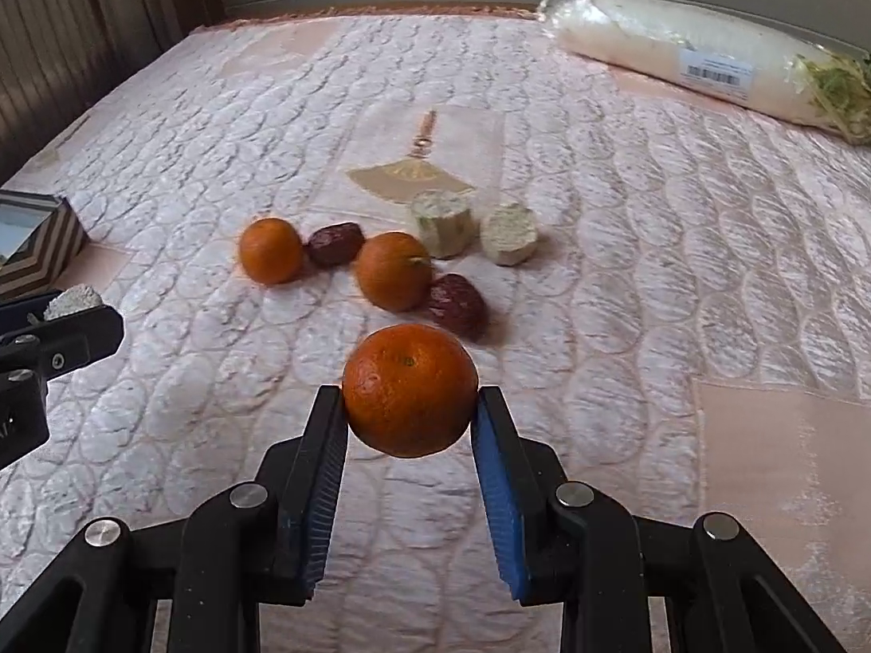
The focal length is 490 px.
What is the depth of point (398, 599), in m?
0.13
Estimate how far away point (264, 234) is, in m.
0.22
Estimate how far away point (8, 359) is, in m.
0.10
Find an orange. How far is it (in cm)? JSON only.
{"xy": [411, 382], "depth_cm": 10.9}
